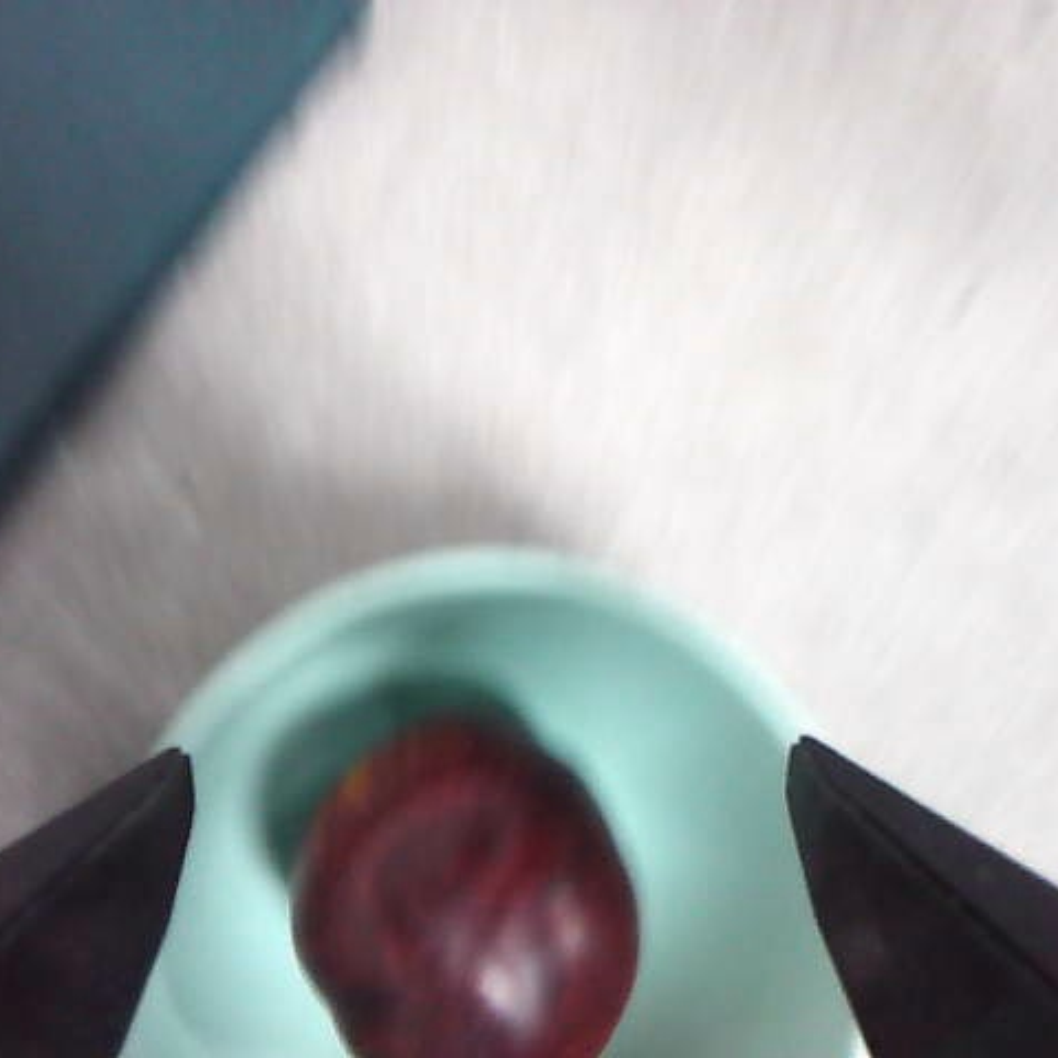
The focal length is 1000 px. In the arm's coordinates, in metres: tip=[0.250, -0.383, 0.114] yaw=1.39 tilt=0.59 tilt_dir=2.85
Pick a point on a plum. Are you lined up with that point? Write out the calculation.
Plum: pixel (466, 898)
Where the gripper would land: (482, 768)
Offset right in the picture ~ -0.003 m
Offset up in the picture ~ -0.020 m
Picture right, in the arm's axes = (cos(yaw), sin(yaw)) = (cos(1.39), sin(1.39)) = (0.180, 0.984)
Picture up, in the arm's axes = (-sin(yaw), cos(yaw)) = (-0.984, 0.180)
Move = offset right * picture right + offset up * picture up = -0.003 * (0.180, 0.984) + (-0.020) * (-0.984, 0.180) = (0.019, -0.007) m
Goal = tip + move = (0.250, -0.383) + (0.019, -0.007) = (0.269, -0.390) m
Distance to move = sqrt(0.019**2 + (-0.007)**2) = 0.02025 m
Lined up (within 0.02 m)? 0.02025 >= 0.02, so no
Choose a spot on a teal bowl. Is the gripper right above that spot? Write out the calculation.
Teal bowl: pixel (662, 717)
Where the gripper would land: (482, 768)
Offset right in the picture ~ 0.036 m
Offset up in the picture ~ 0.009 m
Picture right, in the arm's axes = (cos(yaw), sin(yaw)) = (cos(1.39), sin(1.39)) = (0.180, 0.984)
Picture up, in the arm's axes = (-sin(yaw), cos(yaw)) = (-0.984, 0.180)
Move = offset right * picture right + offset up * picture up = 0.036 * (0.180, 0.984) + 0.009 * (-0.984, 0.180) = (-0.002, 0.037) m
Goal = tip + move = (0.250, -0.383) + (-0.002, 0.037) = (0.248, -0.346) m
Distance to move = sqrt((-0.002)**2 + 0.037**2) = 0.037 m
Lined up (within 0.02 m)? 0.037 >= 0.02, so no
